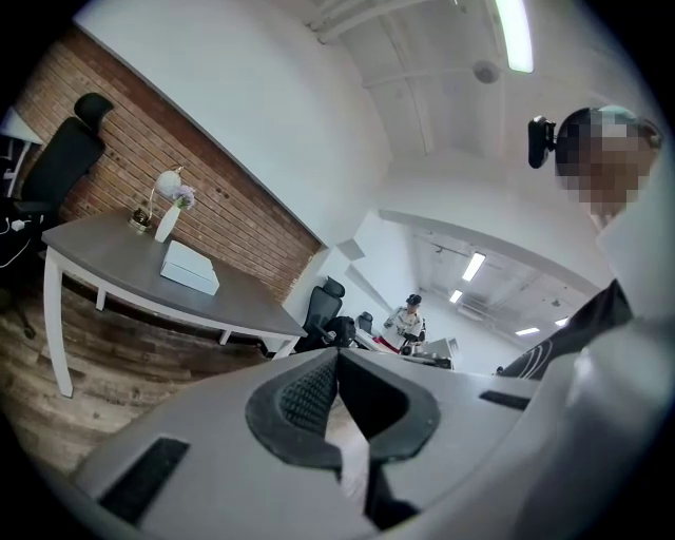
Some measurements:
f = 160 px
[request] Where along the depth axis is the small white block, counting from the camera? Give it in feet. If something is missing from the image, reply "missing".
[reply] 1.8 ft
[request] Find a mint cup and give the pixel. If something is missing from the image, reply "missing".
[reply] missing
